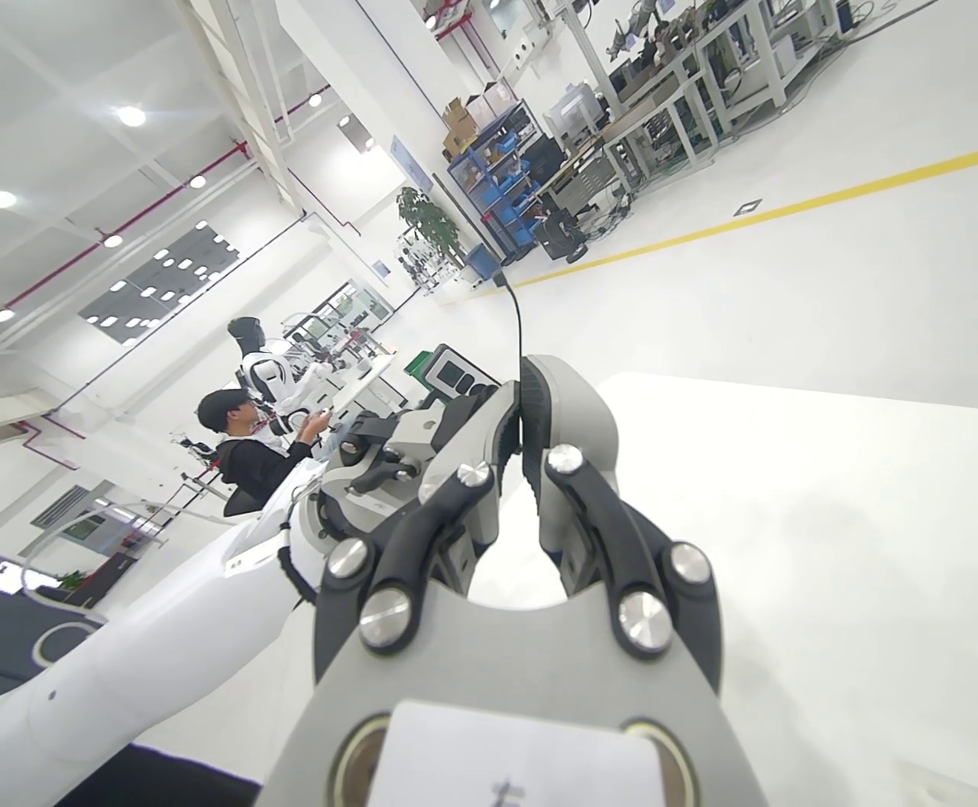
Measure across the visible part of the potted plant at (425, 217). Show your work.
Real size ≈ 121.7 cm
Opposite edges: (399, 193), (461, 250)
Size in the image = sqrt((461 - 399)^2 + (250 - 193)^2) = 84 px
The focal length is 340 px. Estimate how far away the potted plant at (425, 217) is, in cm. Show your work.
Depth = focal length * real size / size in the image = 340 * 121.7 / 84 = 492.6 cm
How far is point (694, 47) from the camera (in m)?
2.788
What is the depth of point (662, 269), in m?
2.181
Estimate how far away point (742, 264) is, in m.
1.700
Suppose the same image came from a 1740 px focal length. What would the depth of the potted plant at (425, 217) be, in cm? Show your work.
Depth = focal length * real size / size in the image = 1740 * 121.7 / 84 = 2520.9 cm
